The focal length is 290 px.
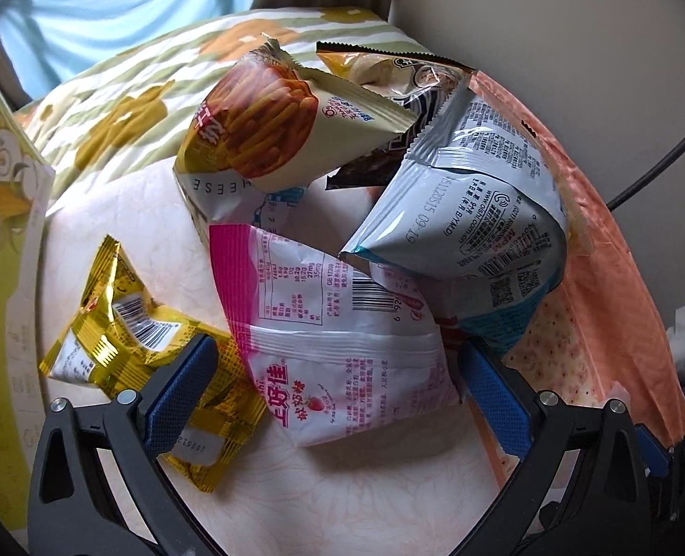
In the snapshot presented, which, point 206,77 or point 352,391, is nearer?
point 352,391

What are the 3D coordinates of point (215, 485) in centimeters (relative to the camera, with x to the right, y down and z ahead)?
(-6.4, 10.9, 10.8)

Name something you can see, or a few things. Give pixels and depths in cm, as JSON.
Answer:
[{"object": "grey bag", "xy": [474, 217], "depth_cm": 7.7}, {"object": "gold pack", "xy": [152, 357], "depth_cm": 9.9}, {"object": "pink bag", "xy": [334, 338], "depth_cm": 9.8}]

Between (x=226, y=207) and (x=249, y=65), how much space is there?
0.071 meters

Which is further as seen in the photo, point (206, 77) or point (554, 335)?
point (206, 77)

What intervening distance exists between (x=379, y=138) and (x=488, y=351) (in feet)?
0.308

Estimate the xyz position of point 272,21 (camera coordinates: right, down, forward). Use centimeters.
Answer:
(-21.9, -81.1, 61.2)

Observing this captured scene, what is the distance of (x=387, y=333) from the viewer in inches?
3.80

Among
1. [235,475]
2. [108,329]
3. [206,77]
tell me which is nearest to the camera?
[108,329]

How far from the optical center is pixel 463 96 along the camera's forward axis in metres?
0.103

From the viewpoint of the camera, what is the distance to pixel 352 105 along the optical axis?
0.345ft

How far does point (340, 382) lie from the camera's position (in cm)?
10.0

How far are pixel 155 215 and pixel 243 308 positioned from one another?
0.395ft

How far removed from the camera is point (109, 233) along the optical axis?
15.6cm

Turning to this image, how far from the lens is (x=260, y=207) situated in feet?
0.433

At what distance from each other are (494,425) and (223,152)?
0.149 metres

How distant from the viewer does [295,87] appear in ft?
0.326

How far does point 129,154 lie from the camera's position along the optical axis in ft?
1.292
